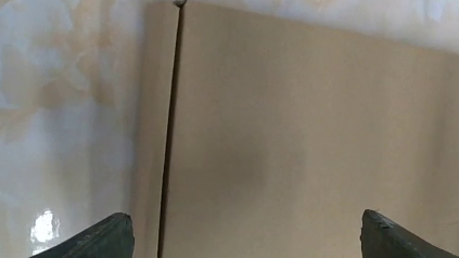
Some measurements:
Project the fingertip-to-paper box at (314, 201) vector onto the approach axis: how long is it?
31mm

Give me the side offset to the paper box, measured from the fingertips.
right 31mm

